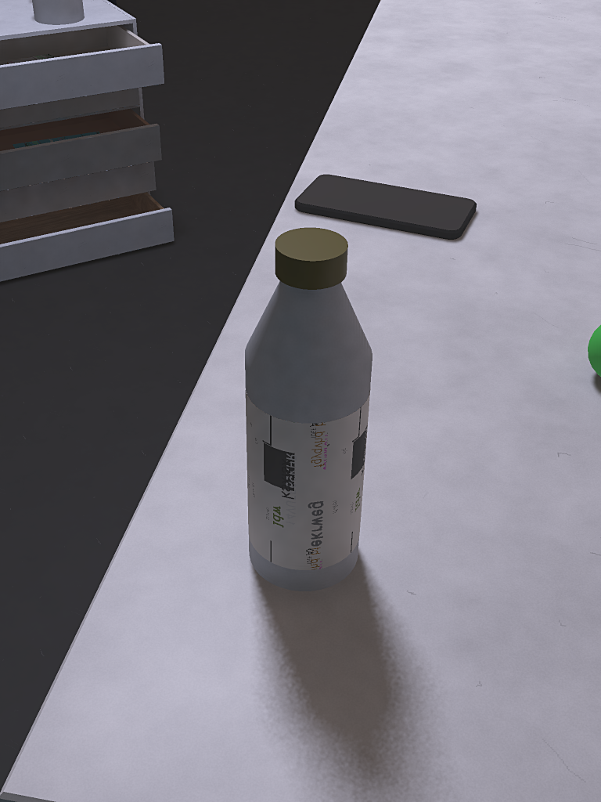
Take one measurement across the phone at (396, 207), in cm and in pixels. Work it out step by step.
Physical size ≈ 14.8 cm
Edges: (303, 190), (469, 221)
Size in the image = √((469 − 303)² + (221 − 190)²) = 169 px
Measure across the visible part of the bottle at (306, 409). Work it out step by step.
Physical size ≈ 5.4 cm
Edges: (246, 409), (368, 409)
Size in the image = 368 − 246 = 122 px
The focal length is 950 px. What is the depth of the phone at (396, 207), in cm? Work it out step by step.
Depth = focal length × physical size / size in the image = 950 × 14.8 / 169 = 83.2 cm
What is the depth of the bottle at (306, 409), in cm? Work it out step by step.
Depth = focal length × physical size / size in the image = 950 × 5.4 / 122 = 42.0 cm
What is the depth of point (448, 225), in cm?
78.5
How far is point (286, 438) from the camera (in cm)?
41.5
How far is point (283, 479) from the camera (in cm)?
42.9
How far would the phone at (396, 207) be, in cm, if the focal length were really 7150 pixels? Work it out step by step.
Depth = focal length × physical size / size in the image = 7150 × 14.8 / 169 = 626.2 cm
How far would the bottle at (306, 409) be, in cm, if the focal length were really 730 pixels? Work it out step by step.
Depth = focal length × physical size / size in the image = 730 × 5.4 / 122 = 32.3 cm
